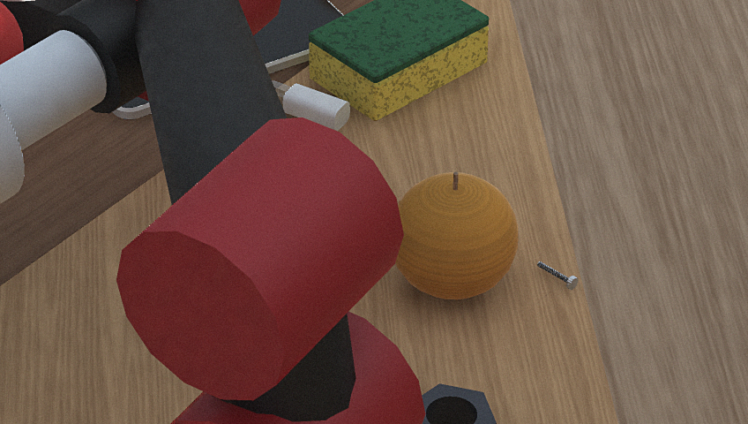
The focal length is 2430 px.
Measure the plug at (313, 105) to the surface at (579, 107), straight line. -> They're about 1.12m apart.
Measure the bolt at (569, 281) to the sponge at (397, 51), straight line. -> They're about 0.19m apart.
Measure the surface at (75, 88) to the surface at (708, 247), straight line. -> They're about 1.18m apart.
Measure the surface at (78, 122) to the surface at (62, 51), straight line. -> They're about 0.18m apart.
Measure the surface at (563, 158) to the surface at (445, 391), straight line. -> They're about 1.24m apart.
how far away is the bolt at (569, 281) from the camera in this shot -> Close to 1.27m.
